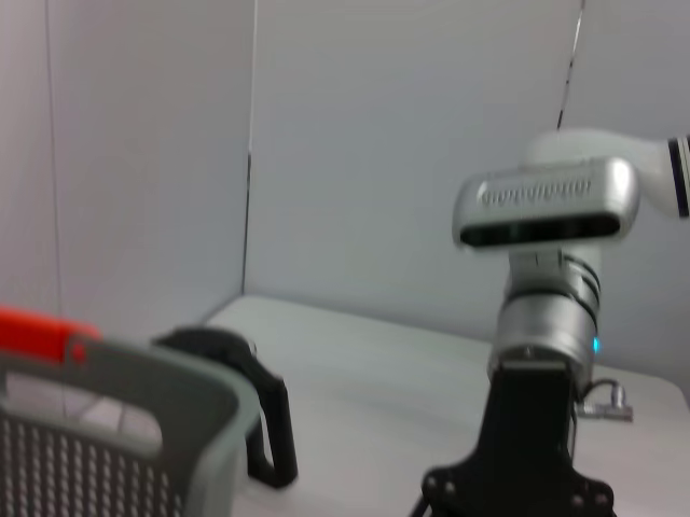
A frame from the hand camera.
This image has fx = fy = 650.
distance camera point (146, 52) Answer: The camera is 0.619 m from point (146, 52).
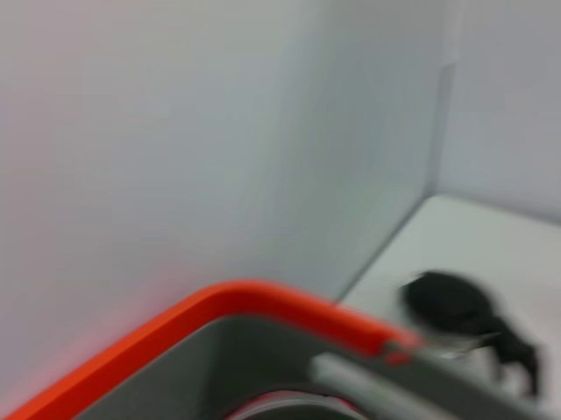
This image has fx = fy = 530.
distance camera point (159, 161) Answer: The camera is 0.311 m from point (159, 161).
